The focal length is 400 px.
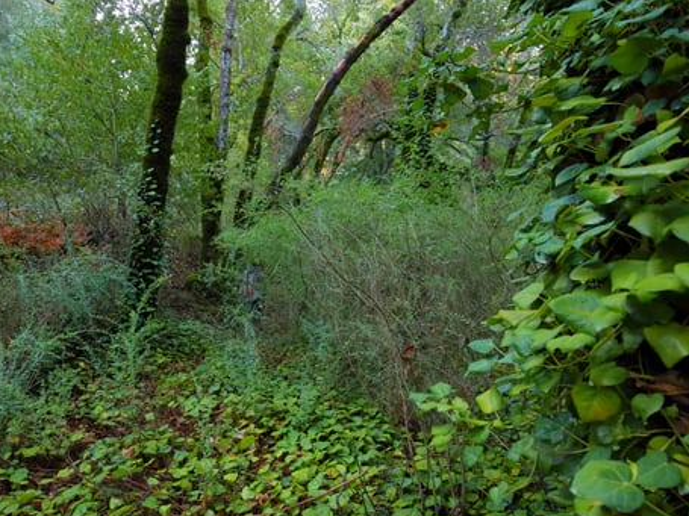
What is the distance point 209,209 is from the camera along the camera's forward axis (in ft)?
20.3

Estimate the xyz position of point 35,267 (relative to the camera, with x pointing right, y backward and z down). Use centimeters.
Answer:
(-368, -444, 11)

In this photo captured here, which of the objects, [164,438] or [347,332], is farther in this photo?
[347,332]

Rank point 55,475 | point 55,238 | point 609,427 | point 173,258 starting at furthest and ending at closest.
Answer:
point 173,258 > point 55,238 > point 55,475 > point 609,427

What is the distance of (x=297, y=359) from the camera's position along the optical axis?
347 cm

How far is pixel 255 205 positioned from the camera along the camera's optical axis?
5169 mm

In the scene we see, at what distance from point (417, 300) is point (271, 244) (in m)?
2.13

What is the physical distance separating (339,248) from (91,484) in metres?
2.24

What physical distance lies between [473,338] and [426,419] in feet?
2.01

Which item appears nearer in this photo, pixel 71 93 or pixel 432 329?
pixel 432 329

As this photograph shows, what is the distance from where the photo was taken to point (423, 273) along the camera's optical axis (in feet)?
10.3

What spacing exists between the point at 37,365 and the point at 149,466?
1.56 metres

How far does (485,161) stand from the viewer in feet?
23.8

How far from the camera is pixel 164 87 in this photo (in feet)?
14.1

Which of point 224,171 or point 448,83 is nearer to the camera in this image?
point 448,83

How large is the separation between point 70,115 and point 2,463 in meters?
5.43

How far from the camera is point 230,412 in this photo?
8.79 ft

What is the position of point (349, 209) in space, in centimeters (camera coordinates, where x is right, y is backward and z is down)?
(3, -412, -49)

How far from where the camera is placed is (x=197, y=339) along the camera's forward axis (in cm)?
404

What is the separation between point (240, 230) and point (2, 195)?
348cm

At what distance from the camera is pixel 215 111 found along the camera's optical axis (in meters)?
8.45

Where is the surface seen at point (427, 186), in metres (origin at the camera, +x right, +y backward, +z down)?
(1.02, -5.14, -0.89)

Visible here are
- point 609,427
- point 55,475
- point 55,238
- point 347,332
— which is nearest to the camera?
point 609,427
